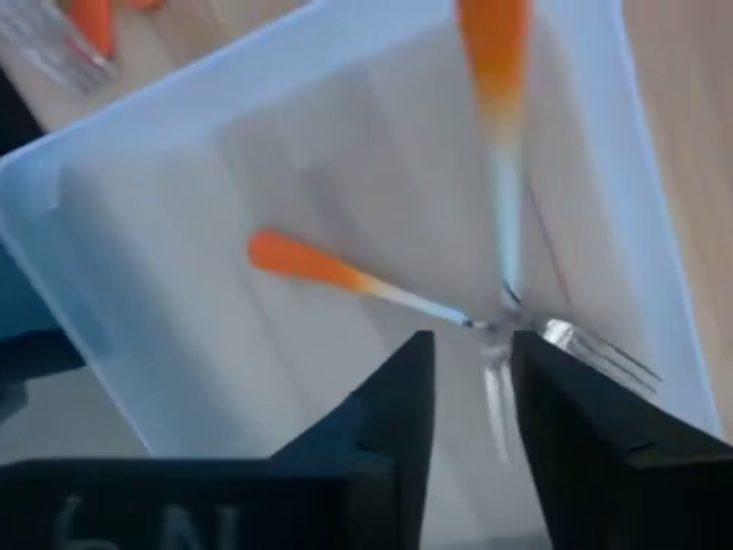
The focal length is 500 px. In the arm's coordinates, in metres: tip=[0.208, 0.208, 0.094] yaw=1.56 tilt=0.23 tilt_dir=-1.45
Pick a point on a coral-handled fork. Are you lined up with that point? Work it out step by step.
Coral-handled fork: at (495, 182)
Where the gripper would land: (520, 229)
Offset right in the image ≈ -0.011 m
Offset up in the image ≈ 0.018 m
Image right, in the arm's axes = (cos(yaw), sin(yaw)) = (cos(1.56), sin(1.56)) = (0.011, 1.000)
Image up, in the arm's axes = (-sin(yaw), cos(yaw)) = (-1.000, 0.011)
Move = offset right · image right + offset up · image up = -0.011 · (0.011, 1.000) + 0.018 · (-1.000, 0.011) = (-0.018, -0.011) m
Goal = tip + move = (0.208, 0.208) + (-0.018, -0.011) = (0.190, 0.197) m
Distance to move = √((-0.018)² + (-0.011)²) = 0.021 m
Lined up (within 0.02 m)? 0.021 ≥ 0.02, so no
